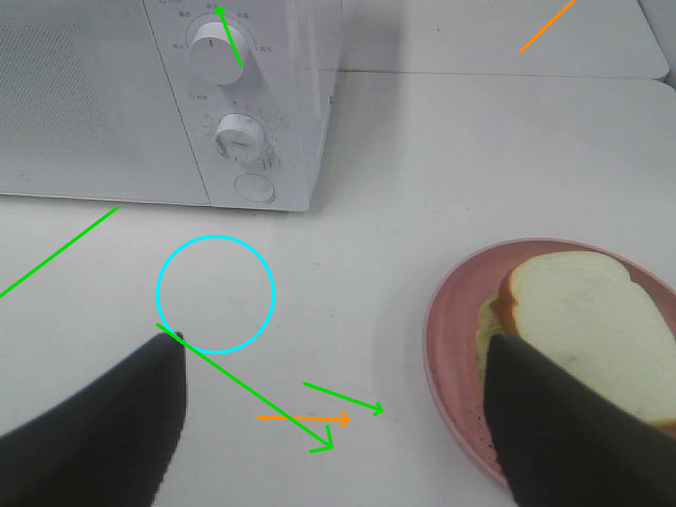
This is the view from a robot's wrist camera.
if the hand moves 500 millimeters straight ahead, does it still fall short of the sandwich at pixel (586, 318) No.
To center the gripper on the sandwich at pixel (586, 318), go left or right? In this image, the sandwich at pixel (586, 318) sits on the gripper's right.
